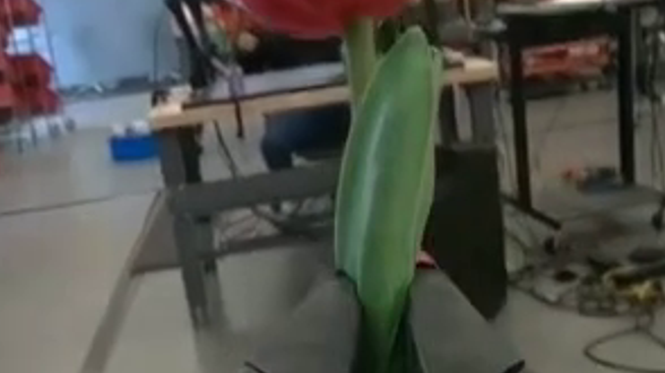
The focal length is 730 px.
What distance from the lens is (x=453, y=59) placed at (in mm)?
2754

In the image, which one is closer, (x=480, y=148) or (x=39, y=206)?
(x=480, y=148)

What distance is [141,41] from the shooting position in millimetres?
5776

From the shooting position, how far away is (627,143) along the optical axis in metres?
3.307

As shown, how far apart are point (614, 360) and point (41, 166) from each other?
4964mm

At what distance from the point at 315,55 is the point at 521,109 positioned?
3.151 ft

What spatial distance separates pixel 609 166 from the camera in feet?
11.946

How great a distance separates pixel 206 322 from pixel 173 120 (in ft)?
2.692

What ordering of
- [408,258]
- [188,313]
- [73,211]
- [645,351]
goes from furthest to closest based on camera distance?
1. [73,211]
2. [188,313]
3. [645,351]
4. [408,258]

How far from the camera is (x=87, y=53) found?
18.925ft

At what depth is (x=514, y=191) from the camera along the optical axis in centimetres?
344.7

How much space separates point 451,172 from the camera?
2321 millimetres

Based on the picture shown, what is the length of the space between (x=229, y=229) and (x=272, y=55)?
72.5 cm

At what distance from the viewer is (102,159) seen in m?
5.877

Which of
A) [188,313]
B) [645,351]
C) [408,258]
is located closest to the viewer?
[408,258]

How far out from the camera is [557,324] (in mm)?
2505

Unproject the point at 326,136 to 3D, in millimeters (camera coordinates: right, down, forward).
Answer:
(-29, -206, 3033)

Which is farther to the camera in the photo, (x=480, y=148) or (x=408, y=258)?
(x=480, y=148)

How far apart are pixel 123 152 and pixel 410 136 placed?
5851mm

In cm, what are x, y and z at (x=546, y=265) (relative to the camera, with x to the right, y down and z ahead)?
(83.6, 31.1, 293.3)

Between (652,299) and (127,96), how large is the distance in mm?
4485

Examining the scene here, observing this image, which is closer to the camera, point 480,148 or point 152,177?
point 480,148

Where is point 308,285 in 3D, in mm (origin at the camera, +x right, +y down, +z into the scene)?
(-103, 408, 3021)
